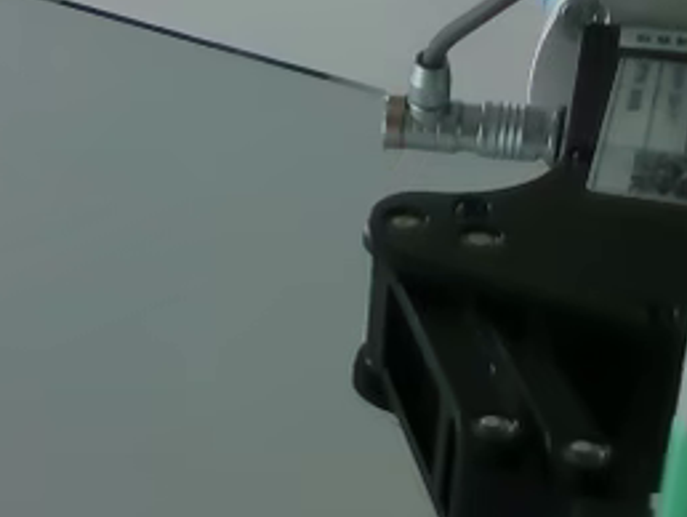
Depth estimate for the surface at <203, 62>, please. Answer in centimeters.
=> 101.2 centimetres
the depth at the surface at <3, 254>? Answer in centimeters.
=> 87.5 centimetres
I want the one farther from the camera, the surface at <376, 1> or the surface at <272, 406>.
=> the surface at <376, 1>
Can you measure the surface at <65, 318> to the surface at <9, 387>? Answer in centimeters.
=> 5.6 centimetres
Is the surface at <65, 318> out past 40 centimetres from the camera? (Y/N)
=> Y
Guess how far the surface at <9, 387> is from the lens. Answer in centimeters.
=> 80.5 centimetres
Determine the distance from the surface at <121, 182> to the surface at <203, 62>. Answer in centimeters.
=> 12.5 centimetres
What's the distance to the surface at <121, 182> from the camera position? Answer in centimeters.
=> 92.4 centimetres
